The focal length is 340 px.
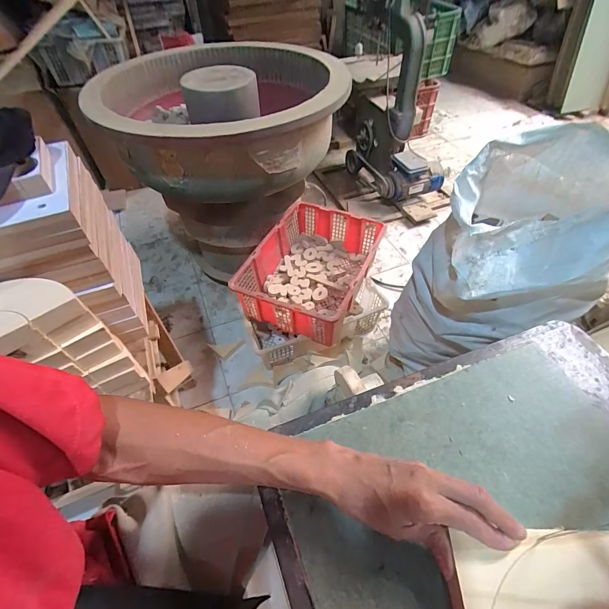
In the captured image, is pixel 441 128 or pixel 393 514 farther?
pixel 441 128

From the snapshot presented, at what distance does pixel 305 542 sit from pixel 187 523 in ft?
0.537

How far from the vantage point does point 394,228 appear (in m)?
1.678

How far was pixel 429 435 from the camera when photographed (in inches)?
14.35

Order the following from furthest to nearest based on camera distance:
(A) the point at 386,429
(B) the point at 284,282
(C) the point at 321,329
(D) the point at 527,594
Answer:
(B) the point at 284,282, (C) the point at 321,329, (A) the point at 386,429, (D) the point at 527,594

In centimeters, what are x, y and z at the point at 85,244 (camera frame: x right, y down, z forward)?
(-33.0, -9.1, 50.6)

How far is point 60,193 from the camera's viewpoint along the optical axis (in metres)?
0.498

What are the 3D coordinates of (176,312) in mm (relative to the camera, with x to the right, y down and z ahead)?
(-523, 31, 1379)

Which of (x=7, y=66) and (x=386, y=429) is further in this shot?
(x=7, y=66)

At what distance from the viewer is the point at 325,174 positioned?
198.9 centimetres

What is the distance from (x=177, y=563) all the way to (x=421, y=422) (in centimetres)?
30.6

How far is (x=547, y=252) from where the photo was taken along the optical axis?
0.660 metres

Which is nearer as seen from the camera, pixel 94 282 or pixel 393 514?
pixel 393 514

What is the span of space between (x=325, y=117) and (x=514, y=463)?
85.9cm

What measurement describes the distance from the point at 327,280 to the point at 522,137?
68.6cm

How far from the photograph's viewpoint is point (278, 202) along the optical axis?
1.195 metres

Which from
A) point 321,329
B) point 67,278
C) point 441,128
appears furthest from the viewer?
point 441,128

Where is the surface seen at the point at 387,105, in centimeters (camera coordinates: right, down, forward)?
(37.7, -90.2, 152.3)

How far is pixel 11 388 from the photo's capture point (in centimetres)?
22.2

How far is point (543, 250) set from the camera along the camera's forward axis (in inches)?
26.21

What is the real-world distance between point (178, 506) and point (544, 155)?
0.940 m

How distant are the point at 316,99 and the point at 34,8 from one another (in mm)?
1605

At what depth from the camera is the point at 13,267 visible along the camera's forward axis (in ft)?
1.608
